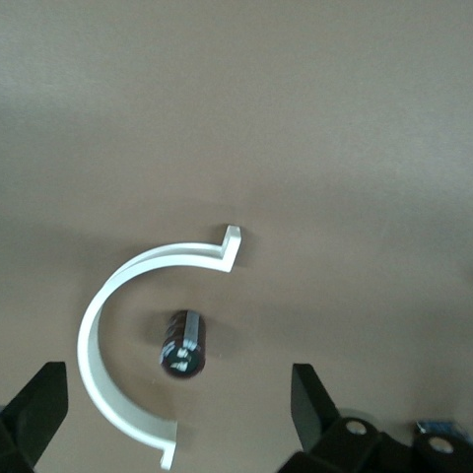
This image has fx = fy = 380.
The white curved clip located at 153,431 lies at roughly 0.296m from the camera.
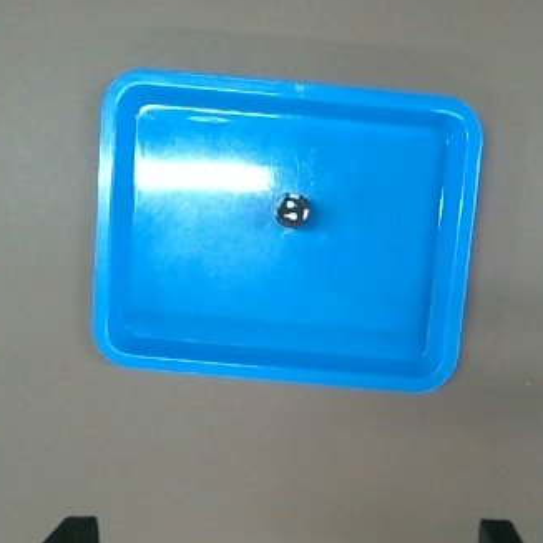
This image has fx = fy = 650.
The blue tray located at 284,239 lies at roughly 0.600m from the camera.
